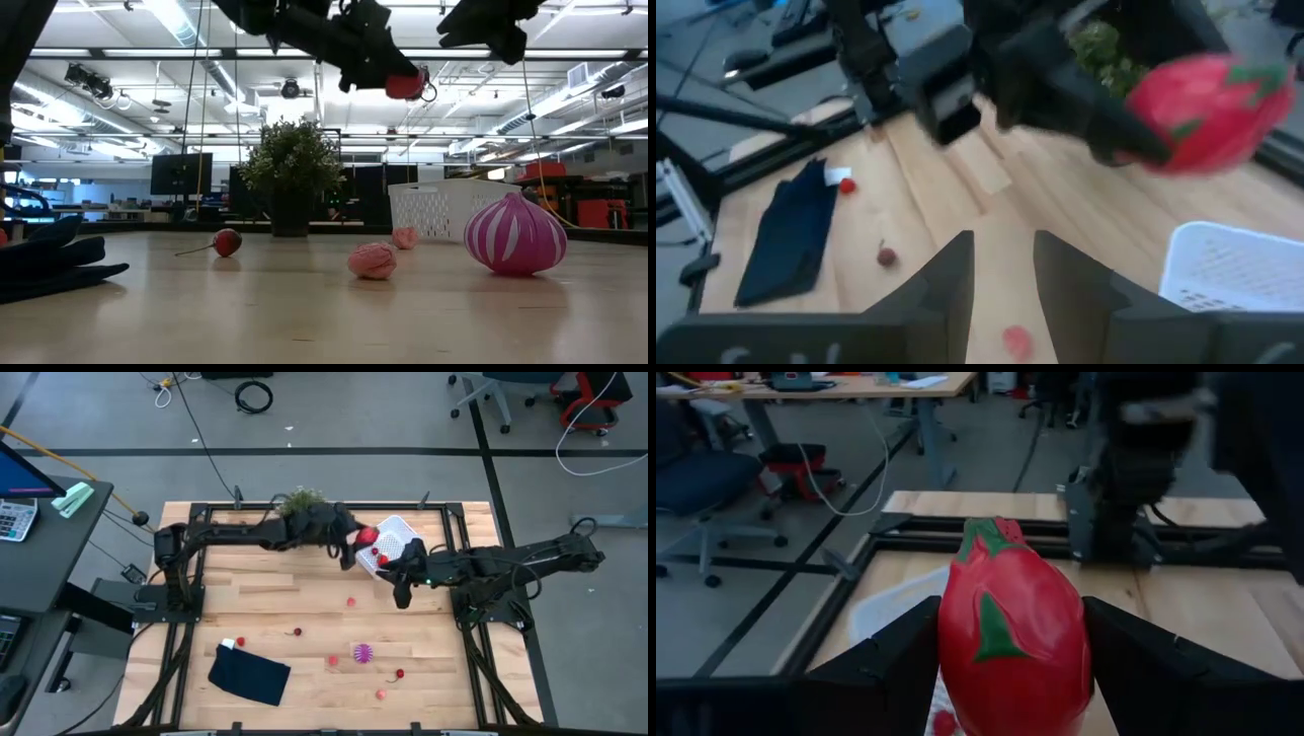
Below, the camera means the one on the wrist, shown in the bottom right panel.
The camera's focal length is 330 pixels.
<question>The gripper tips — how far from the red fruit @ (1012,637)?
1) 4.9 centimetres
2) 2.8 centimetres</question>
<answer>2</answer>
